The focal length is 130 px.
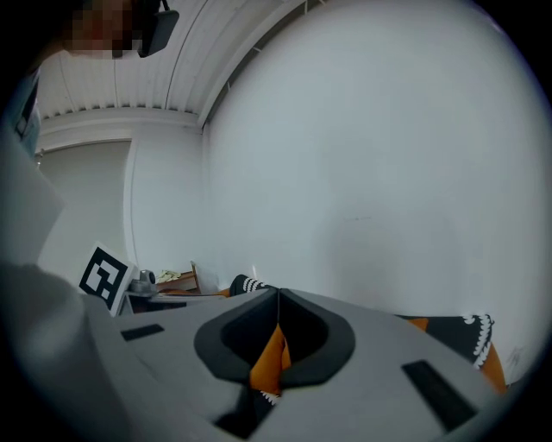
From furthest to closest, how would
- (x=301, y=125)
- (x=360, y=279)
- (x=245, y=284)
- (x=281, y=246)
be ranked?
(x=245, y=284) > (x=281, y=246) > (x=301, y=125) > (x=360, y=279)

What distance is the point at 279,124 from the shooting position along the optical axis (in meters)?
0.65

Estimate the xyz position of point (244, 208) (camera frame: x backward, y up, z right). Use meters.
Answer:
(-0.957, 0.097, -0.246)

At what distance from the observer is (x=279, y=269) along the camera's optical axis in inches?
29.72

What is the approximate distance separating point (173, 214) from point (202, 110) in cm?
140.8

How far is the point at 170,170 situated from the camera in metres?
1.27

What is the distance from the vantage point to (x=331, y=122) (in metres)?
0.45

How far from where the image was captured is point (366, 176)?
389 millimetres

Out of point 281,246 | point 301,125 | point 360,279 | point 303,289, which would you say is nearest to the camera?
point 360,279

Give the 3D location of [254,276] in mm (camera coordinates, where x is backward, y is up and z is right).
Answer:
(-946, -423, -172)

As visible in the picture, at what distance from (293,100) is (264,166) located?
41.6cm

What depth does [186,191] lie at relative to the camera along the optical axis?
139.6 cm

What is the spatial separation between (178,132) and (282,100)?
166.2 centimetres

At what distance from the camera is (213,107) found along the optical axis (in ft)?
4.50

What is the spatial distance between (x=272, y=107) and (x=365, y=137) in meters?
0.62

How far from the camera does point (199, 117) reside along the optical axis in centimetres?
136.0

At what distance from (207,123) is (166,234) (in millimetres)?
1639

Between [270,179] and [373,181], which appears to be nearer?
[373,181]

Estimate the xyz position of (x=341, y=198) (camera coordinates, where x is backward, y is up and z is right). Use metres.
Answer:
(-0.466, 0.086, 0.248)

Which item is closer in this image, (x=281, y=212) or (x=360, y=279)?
(x=360, y=279)

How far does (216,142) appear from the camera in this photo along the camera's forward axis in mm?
1305

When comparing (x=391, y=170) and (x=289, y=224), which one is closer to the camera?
(x=391, y=170)

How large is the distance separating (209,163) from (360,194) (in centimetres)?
174.0
